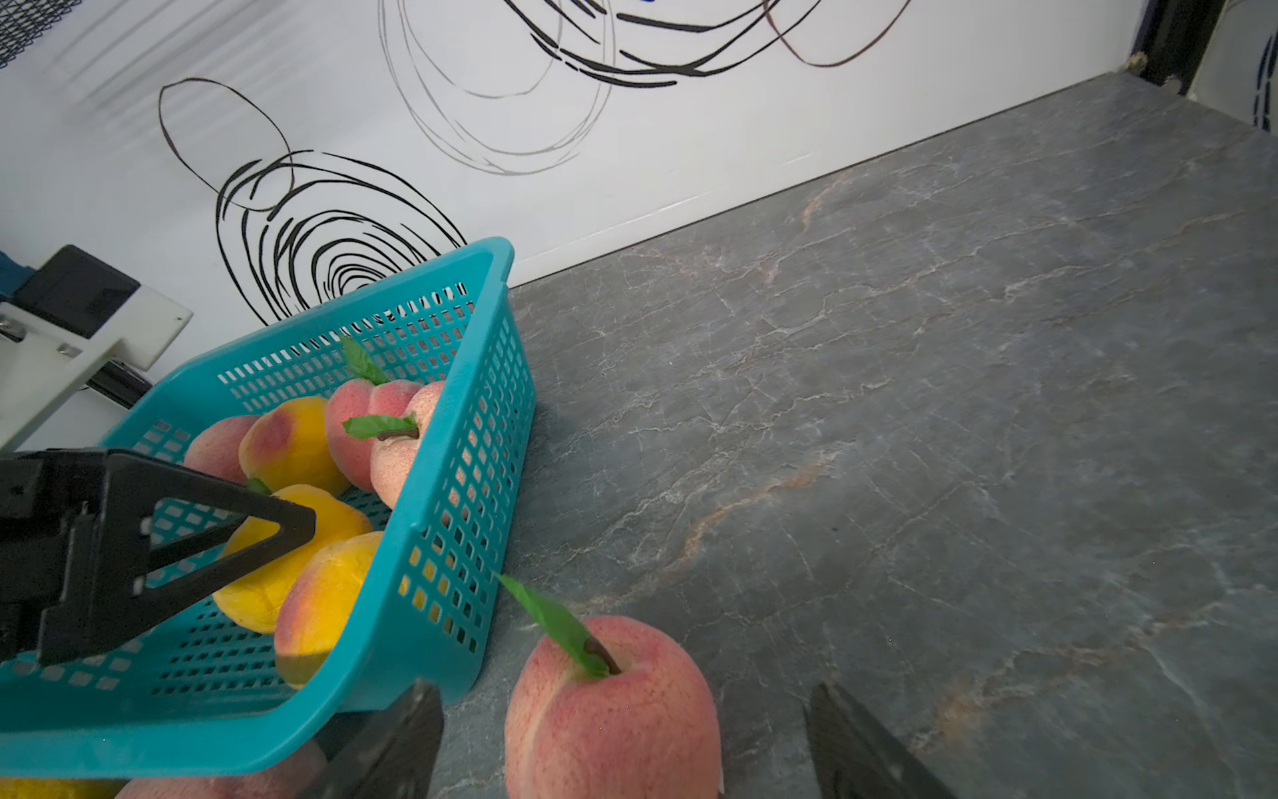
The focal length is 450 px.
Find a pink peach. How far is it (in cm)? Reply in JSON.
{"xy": [608, 720], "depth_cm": 13.0}
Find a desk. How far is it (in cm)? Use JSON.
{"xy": [899, 415], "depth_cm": 22.8}
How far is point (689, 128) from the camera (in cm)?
41.3
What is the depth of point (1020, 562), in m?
0.17
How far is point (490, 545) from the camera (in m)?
0.24
